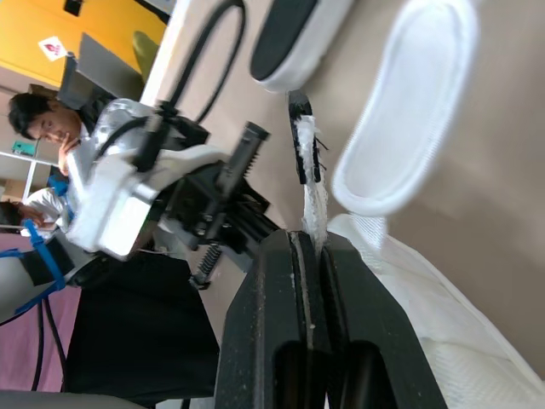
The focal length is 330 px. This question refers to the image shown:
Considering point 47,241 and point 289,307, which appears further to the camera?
point 47,241

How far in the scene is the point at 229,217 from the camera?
191mm

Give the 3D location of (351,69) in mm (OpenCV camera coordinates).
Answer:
(49, -84, 205)

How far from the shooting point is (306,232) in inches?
3.31

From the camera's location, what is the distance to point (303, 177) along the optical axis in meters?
0.09

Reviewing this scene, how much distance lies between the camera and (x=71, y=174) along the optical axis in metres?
0.23

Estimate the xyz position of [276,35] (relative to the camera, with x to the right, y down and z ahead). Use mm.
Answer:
(3, -128, 249)

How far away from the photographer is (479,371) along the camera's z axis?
0.10 m

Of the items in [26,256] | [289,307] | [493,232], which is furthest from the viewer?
[26,256]

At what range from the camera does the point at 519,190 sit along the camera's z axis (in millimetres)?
117

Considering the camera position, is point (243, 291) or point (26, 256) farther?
point (26, 256)

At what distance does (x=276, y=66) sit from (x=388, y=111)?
115 mm

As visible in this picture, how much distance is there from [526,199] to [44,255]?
0.36 meters

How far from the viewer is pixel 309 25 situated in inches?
8.58

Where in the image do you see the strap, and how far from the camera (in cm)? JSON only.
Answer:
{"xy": [312, 193], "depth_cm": 8.4}

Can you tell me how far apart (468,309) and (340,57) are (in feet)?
0.55

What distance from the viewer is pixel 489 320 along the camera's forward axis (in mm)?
114

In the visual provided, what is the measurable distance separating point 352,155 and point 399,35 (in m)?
0.06
